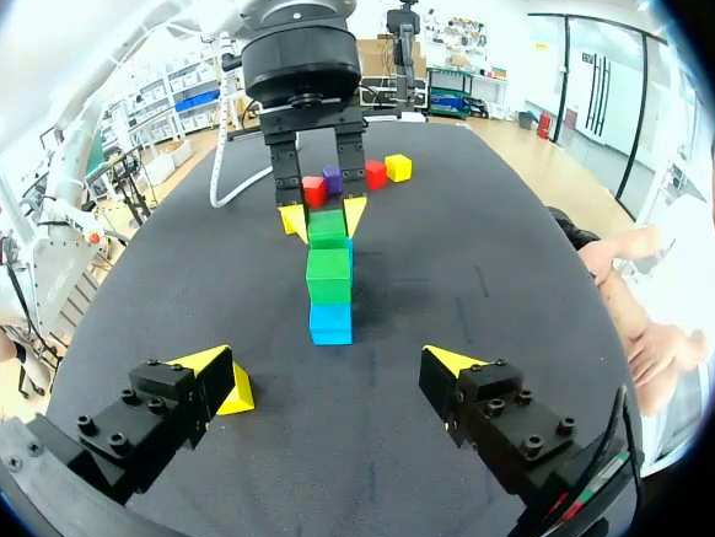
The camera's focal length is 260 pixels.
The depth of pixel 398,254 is 270 mm.
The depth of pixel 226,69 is 141 mm.
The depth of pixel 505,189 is 363 mm.
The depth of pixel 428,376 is 99 mm.
